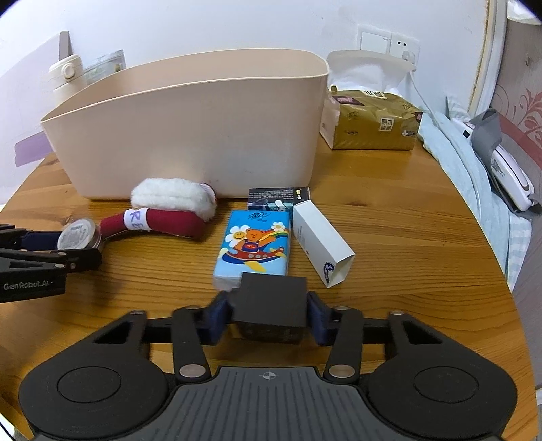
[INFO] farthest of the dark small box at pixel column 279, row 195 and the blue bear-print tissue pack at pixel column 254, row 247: dark small box
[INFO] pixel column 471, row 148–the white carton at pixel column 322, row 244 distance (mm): 383
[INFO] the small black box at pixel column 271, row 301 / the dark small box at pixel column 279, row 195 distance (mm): 107
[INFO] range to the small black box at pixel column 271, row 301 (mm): 122
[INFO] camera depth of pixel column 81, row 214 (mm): 231
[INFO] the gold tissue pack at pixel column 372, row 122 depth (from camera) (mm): 268
